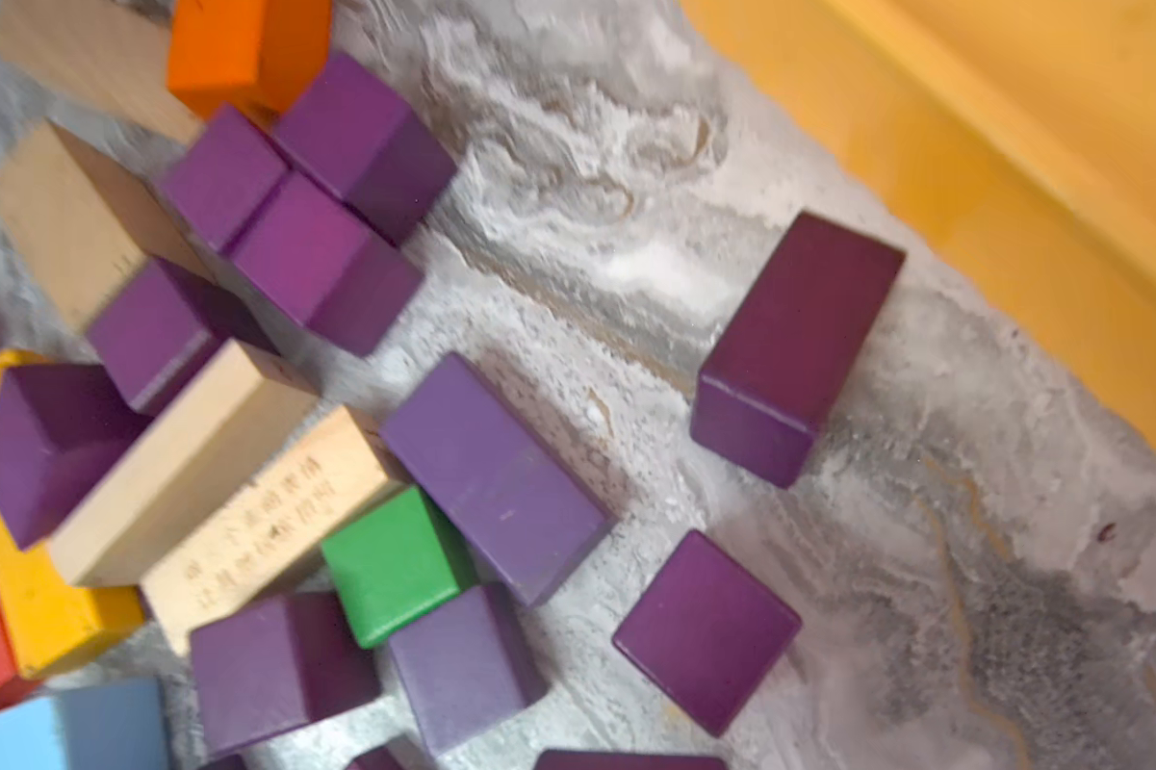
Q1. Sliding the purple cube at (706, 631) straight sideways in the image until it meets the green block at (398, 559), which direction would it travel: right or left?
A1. Left.

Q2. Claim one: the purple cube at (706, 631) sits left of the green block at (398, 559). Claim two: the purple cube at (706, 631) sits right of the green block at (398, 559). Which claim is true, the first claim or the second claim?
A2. The second claim.

